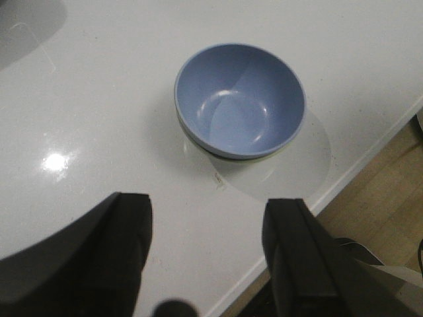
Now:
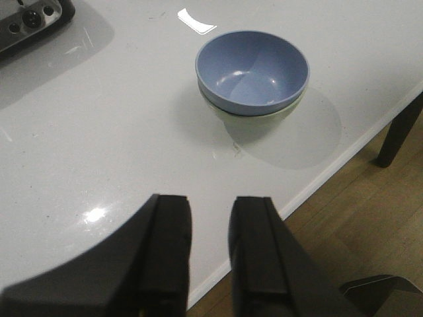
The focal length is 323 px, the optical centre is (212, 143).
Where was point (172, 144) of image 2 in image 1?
[146, 174]
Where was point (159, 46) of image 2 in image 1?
[125, 37]
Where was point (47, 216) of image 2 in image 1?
hidden
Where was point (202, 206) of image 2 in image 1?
[182, 252]
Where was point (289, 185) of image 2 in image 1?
hidden
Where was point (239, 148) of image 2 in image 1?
[221, 180]
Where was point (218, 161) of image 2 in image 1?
[198, 196]
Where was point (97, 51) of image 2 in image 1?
[46, 38]
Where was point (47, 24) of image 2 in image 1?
out of view
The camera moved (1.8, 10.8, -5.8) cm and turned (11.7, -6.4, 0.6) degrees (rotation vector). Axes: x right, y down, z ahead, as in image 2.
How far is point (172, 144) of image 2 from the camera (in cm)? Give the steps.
Match in image 1: (146, 174)
Lens distortion: small
Corrected for the turn = (146, 174) rotated by (-11.7, 6.4, -0.6) degrees = (182, 242)
Parallax in y = 242 − 144 = 98 px
Pixels from centre = 242 − 143 = 99 px
Depth = (focal length × move down − pixels from centre × move ahead) / parallax = (323 × 10.8 − 99 × (-5.8)) / 98 = (3488.4 − (-574.2)) / 98 = 4062.6 / 98 = 41.5 cm
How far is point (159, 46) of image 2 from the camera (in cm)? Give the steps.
Match in image 1: (125, 37)
Lens distortion: small
Corrected for the turn = (125, 37) rotated by (-11.7, 6.4, -0.6) degrees = (165, 109)
Parallax in y = 109 − 46 = 63 px
Pixels from centre = 109 − 143 = -34 px
Depth = (focal length × move down − pixels from centre × move ahead) / parallax = (323 × 10.8 − (-34) × (-5.8)) / 63 = (3488.4 − 197.2) / 63 = 3291.2 / 63 = 52.2 cm
